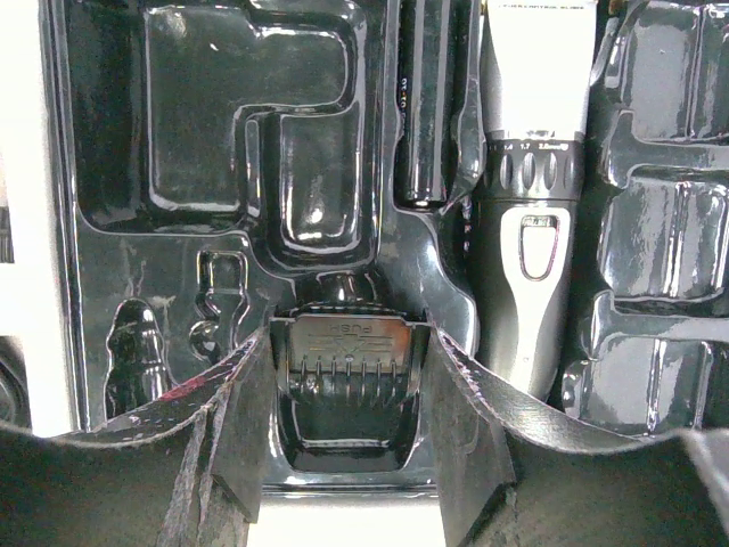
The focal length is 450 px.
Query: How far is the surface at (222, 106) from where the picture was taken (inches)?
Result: Roughly 7.1 in from the viewpoint.
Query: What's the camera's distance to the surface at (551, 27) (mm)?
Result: It's 152 mm away.
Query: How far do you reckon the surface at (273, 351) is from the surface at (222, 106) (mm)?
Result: Roughly 113 mm.
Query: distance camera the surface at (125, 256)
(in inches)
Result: I'd estimate 5.9 in.
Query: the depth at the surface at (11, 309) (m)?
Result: Estimated at 0.189 m.
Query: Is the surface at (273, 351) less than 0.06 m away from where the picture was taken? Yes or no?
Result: no
